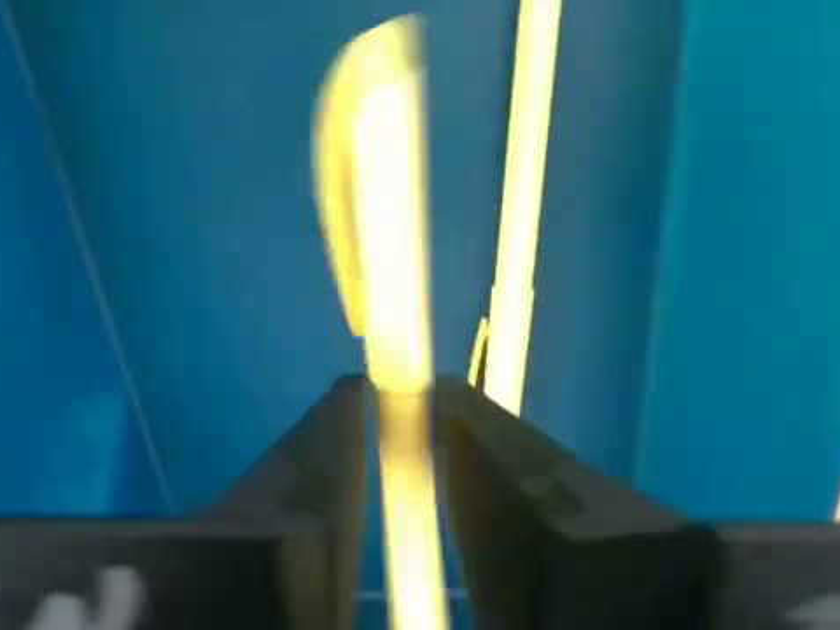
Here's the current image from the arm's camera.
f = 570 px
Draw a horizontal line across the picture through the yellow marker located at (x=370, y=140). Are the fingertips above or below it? In the picture, the fingertips are below the yellow marker located at (x=370, y=140).
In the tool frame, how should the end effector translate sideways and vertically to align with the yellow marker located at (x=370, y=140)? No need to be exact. Left 1 centimetre, up 5 centimetres.
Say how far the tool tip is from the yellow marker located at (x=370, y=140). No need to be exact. 5 centimetres.
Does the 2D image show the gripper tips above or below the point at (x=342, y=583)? The gripper tips appear above the point at (x=342, y=583) in the 2D image.
